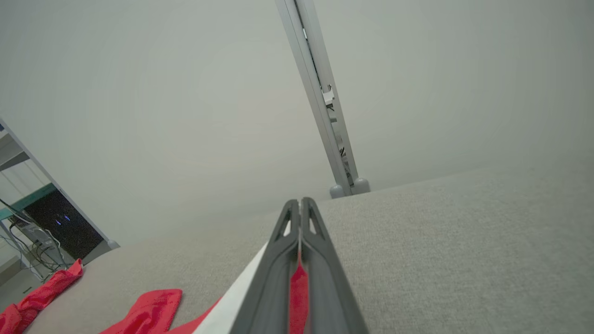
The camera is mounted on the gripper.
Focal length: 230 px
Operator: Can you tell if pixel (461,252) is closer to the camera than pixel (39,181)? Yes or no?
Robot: Yes
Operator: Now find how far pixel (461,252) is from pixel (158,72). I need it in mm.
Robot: 707mm
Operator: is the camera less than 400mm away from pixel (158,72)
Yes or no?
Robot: No
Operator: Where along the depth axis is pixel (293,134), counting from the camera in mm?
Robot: 599mm
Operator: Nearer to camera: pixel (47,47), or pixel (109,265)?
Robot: Pixel (109,265)
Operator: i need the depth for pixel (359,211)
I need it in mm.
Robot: 301mm
